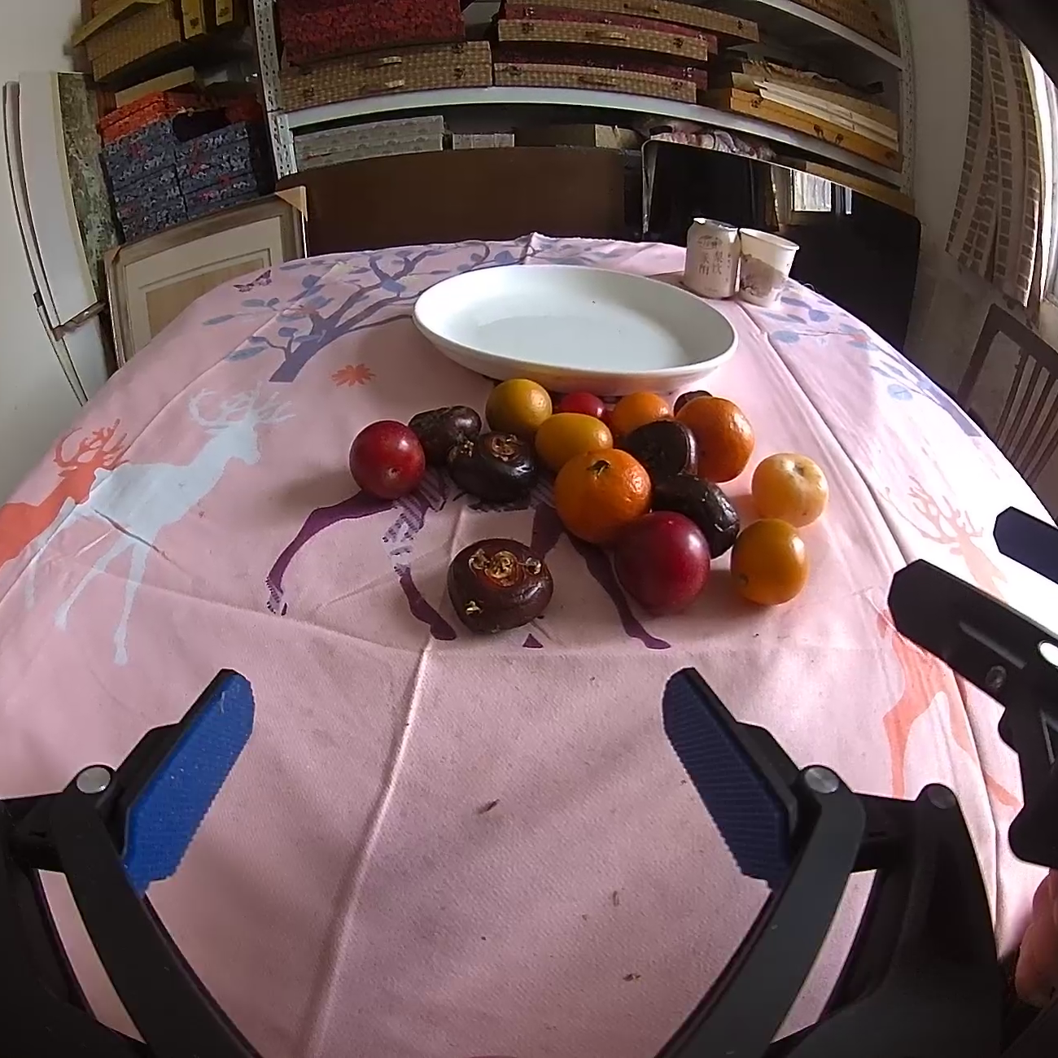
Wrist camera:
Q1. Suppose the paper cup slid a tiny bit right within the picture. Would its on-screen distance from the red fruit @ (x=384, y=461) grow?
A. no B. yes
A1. B. yes

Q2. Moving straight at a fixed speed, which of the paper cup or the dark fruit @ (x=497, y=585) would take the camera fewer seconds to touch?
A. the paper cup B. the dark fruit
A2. B. the dark fruit

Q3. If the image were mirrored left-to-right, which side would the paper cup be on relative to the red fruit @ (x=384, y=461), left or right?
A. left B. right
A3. A. left

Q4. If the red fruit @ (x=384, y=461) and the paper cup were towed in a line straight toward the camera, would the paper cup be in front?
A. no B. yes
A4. A. no

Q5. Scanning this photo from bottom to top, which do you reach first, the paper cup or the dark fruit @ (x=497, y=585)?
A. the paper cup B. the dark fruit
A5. B. the dark fruit

